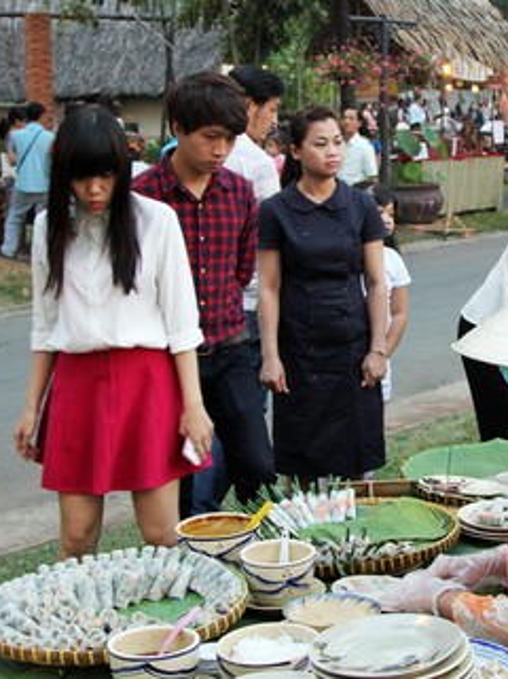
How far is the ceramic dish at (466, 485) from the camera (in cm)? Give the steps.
Endpoints: (417, 483), (506, 488)
Actual span ≈ 28.4 cm
Apparent span = √((506 - 417)² + (488 - 483)²) = 89 px
Focal length ≈ 1250 px
Depth = focal length × actual span / apparent span = 1250 × 28.4 / 89 = 398.9 cm
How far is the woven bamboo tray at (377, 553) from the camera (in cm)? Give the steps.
Endpoints: (317, 544), (460, 531)
Actual span ≈ 38.0 cm
Apparent span = √((460 - 317)² + (544 - 531)²) = 144 px
Depth = focal length × actual span / apparent span = 1250 × 38.0 / 144 = 329.9 cm
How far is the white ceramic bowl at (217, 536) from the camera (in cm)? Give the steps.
Endpoints: (177, 533), (256, 533)
Actual span ≈ 20.6 cm
Apparent span = 256 - 177 = 79 px
Depth = focal length × actual span / apparent span = 1250 × 20.6 / 79 = 325.9 cm
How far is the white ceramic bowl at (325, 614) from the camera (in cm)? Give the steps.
Endpoints: (287, 621), (365, 596)
Actual span ≈ 19.2 cm
Apparent span = √((365 - 287)² + (621 - 596)²) = 82 px
Depth = focal length × actual span / apparent span = 1250 × 19.2 / 82 = 292.7 cm
